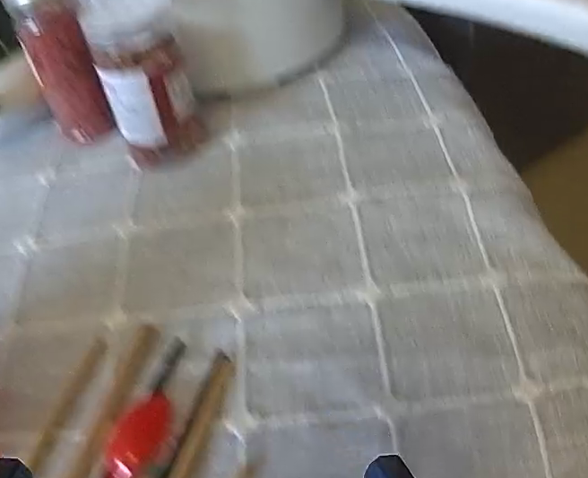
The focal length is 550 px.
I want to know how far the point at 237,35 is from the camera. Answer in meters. Estimated at 0.380 m.
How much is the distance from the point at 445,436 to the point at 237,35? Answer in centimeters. Roughly 29.6 cm.
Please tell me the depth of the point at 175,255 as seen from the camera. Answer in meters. 0.330 m, roughly.
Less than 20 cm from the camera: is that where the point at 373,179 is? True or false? False.
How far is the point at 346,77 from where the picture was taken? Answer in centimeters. Around 43.2 cm.
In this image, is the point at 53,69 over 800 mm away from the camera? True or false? False.
